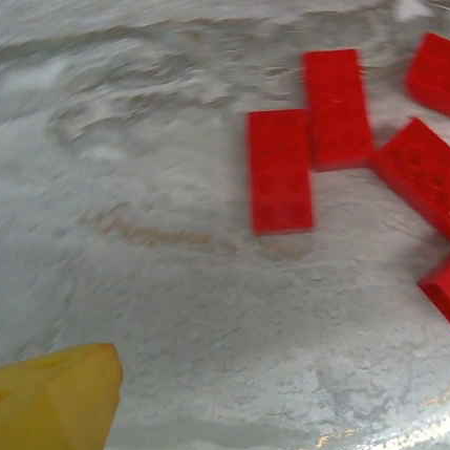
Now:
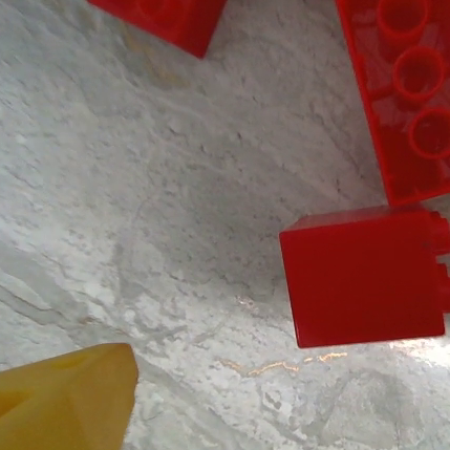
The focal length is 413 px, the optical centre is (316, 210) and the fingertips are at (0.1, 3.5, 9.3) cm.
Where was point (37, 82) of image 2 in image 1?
[214, 300]
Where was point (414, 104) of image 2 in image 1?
[445, 190]
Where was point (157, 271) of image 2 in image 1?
[352, 371]
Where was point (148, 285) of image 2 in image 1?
[351, 385]
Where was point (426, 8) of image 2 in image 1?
[425, 150]
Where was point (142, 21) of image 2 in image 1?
[284, 225]
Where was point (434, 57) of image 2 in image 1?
[442, 167]
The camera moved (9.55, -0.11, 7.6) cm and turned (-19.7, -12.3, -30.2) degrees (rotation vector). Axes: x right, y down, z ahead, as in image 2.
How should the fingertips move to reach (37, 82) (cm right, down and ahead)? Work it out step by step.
Match in image 1: (214, 300)
Lens distortion: small
Corrected for the turn = (214, 300) rotated by (19.7, 12.3, 30.2) degrees = (308, 123)
Disparity in x = 308 - 37 = 271 px
Pixels from centre = 308 - 316 = -8 px
Depth = (focal length · move right - pixels from centre · move ahead) / disparity = (413 · 9.55 - (-8) · 7.6) / 271 = (3944.15 - (-60.8)) / 271 = 4004.95 / 271 = 14.8 cm
Right of the camera ≈ -10.2 cm
Down from the camera ≈ -4.7 cm
From the fingertips = (right, down, depth) - fingertips = (-10.2, -4.7, 14.8) - (0.1, 3.5, 9.3) = (-10.3, -8.2, 5.5) cm
If I closed now, would that point be between the fingertips? no
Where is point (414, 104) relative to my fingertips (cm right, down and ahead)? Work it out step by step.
Match in image 1: (445, 190)
Lens distortion: small
Corrected for the turn = (445, 190) rotated by (19.7, 12.3, 30.2) degrees = (588, 143)
Disparity in x = 588 - 414 = 174 px
Pixels from centre = 588 - 316 = 272 px
Depth = (focal length · move right - pixels from centre · move ahead) / disparity = (413 · 9.55 - 272 · 7.6) / 174 = (3944.15 - 2067.2) / 174 = 1876.95 / 174 = 10.8 cm
Right of the camera = (x - centre x) · depth / focal length = (414 - 316) · 10.8 / 413 = 2.6 cm
Down from the camera = (y - centre y) · depth / focal length = (104 - 210) · 10.8 / 413 = -2.8 cm
From the fingertips = (right, down, depth) - fingertips = (2.6, -2.8, 10.8) - (0.1, 3.5, 9.3) = (2.5, -6.3, 1.5) cm
If I closed now, would that point be between the fingertips? no
